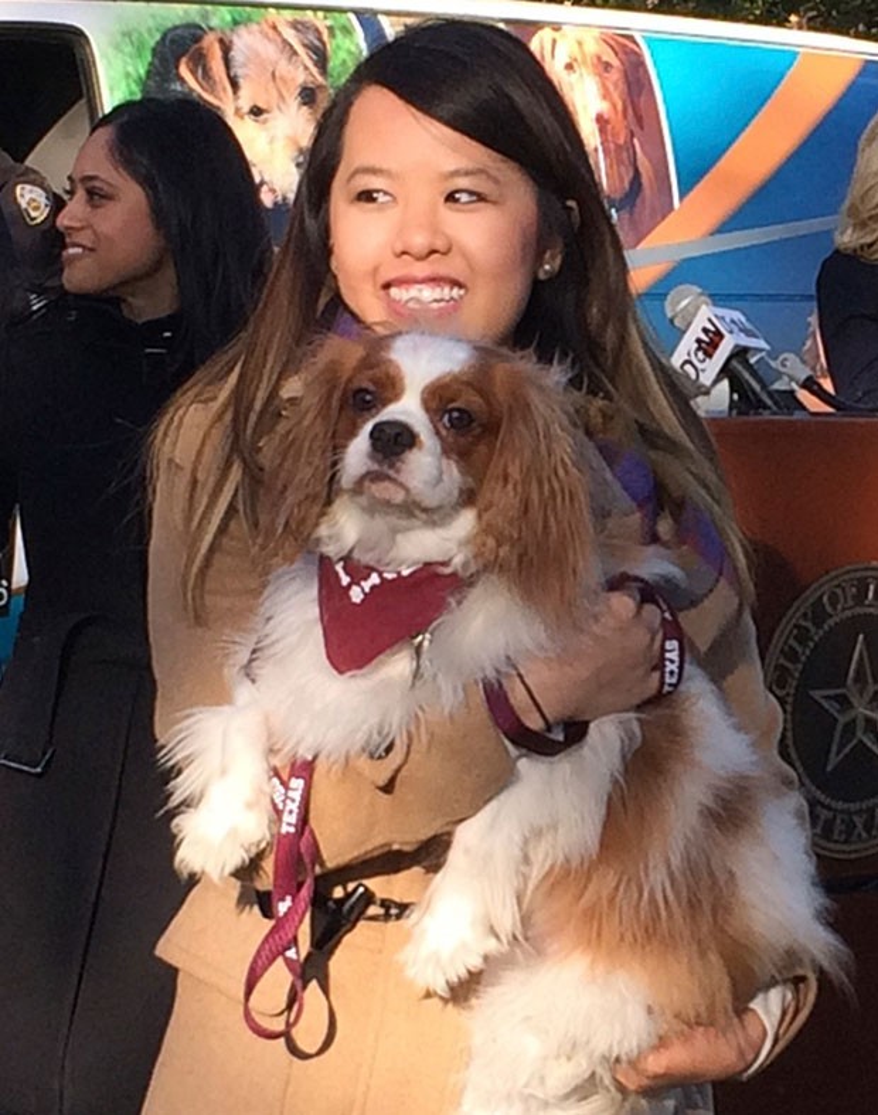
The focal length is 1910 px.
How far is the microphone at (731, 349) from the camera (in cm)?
442.2
